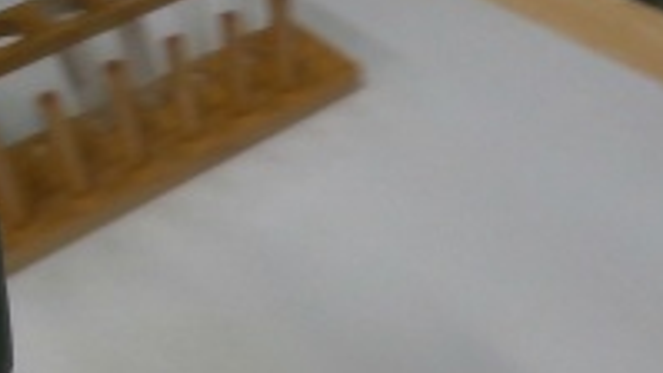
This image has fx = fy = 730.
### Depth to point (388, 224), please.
33.8 cm

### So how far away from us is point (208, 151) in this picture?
35.8 cm

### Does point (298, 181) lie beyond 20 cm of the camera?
Yes

